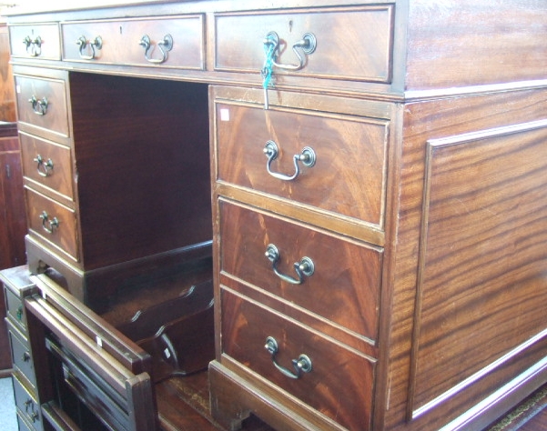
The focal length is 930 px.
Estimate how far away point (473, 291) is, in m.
1.67
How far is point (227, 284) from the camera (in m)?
1.85
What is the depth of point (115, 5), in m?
2.03
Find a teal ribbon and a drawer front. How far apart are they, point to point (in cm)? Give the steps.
Teal ribbon: at (268, 65), depth ≈ 161.2 cm
Drawer front: at (331, 34), depth ≈ 150.2 cm
Offset in the image plane ≈ 10.8 cm
Depth offset = 161.2 − 150.2 = 11.0 cm
Total distance = √(offset in the image plane² + depth offset²) = √(10.8² + 11.0²) = 15.4 cm
